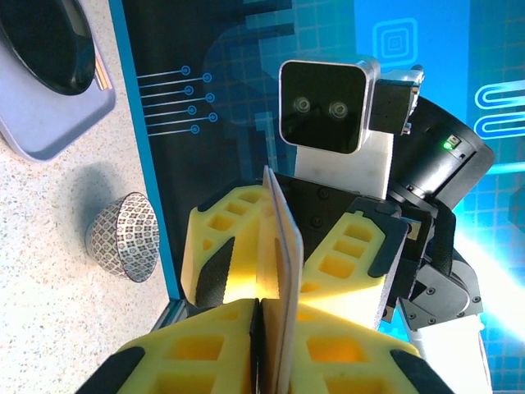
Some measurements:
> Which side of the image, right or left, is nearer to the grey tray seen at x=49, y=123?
left
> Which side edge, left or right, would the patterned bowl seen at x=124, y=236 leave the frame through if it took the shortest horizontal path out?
left
